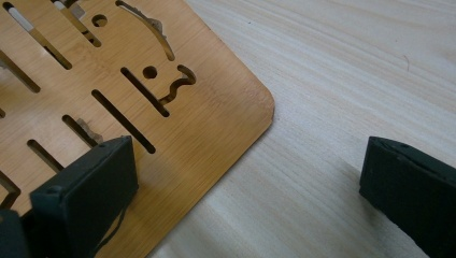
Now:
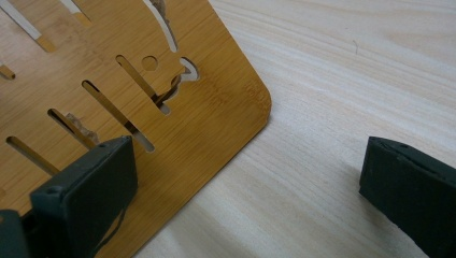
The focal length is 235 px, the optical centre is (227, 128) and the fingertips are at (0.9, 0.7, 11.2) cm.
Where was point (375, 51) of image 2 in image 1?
[429, 69]
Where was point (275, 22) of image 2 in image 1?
[316, 25]
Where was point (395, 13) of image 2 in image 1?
[452, 28]
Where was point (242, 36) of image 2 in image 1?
[278, 37]
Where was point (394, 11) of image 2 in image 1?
[451, 26]
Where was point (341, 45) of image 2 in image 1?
[391, 60]
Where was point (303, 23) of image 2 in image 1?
[348, 30]
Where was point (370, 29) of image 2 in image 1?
[423, 44]
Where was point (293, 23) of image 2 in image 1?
[336, 28]
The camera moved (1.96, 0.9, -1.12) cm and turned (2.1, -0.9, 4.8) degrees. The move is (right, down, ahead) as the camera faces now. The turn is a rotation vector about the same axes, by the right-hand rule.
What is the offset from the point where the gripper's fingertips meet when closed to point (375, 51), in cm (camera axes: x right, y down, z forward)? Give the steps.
Match in image 1: (429, 69)
Lens distortion: small
Without the rotation = (429, 69) rotated by (-2.1, 0.9, -4.8) degrees = (428, 60)
Disparity in x = 428 - 375 = 53 px
Pixels from centre = 428 - 227 = 201 px
Depth = (focal length × move right - pixels from centre × move ahead) / disparity = (235 × 1.96 - 201 × (-1.12)) / 53 = (460.6 - (-225.12)) / 53 = 685.72 / 53 = 12.9 cm
Right of the camera = (x - centre x) × depth / focal length = (375 - 227) × 12.9 / 235 = 8.1 cm
Down from the camera = (y - centre y) × depth / focal length = (51 - 128) × 12.9 / 235 = -4.2 cm
From the fingertips = (right, down, depth) - fingertips = (8.1, -4.2, 12.9) - (0.9, 0.7, 11.2) = (7.2, -4.9, 1.7) cm
Would the fingertips close on that exact spot? no
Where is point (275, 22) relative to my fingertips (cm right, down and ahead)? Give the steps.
Match in image 1: (316, 25)
Lens distortion: small
Without the rotation = (316, 25) rotated by (-2.1, 0.9, -4.8) degrees = (310, 27)
Disparity in x = 310 - 275 = 35 px
Pixels from centre = 310 - 227 = 83 px
Depth = (focal length × move right - pixels from centre × move ahead) / disparity = (235 × 1.96 - 83 × (-1.12)) / 35 = (460.6 - (-92.96)) / 35 = 553.56 / 35 = 15.8 cm
Right of the camera = (x - centre x) × depth / focal length = (275 - 227) × 15.8 / 235 = 3.2 cm
Down from the camera = (y - centre y) × depth / focal length = (22 - 128) × 15.8 / 235 = -7.1 cm
From the fingertips = (right, down, depth) - fingertips = (3.2, -7.1, 15.8) - (0.9, 0.7, 11.2) = (2.3, -7.8, 4.6) cm
Would the fingertips close on that exact spot? no
